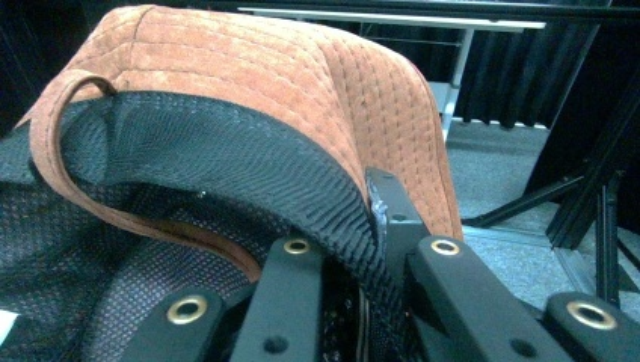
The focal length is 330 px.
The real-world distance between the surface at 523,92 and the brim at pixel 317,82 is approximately 2200mm.
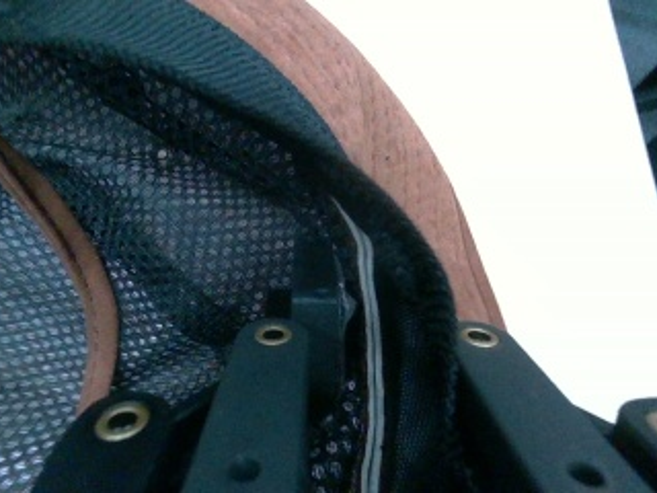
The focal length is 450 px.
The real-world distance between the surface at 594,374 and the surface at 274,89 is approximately 137mm.
